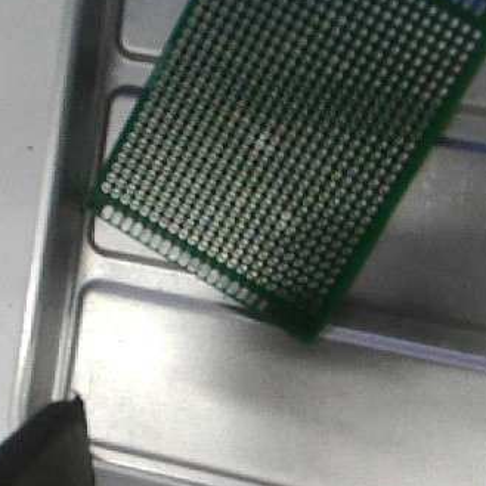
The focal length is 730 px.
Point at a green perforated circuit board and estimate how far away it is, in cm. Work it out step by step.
Pixel: (318, 64)
Opposite edges: (170, 39), (412, 179)
Apparent span = sqrt((412 - 170)^2 + (179 - 39)^2) = 280 px
Actual span: about 6.1 cm
Distance from the camera = focal length * actual span / apparent span = 730 * 6.1 / 280 = 15.9 cm
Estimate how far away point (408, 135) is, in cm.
15.2
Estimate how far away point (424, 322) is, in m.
0.16
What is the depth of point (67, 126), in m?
0.16
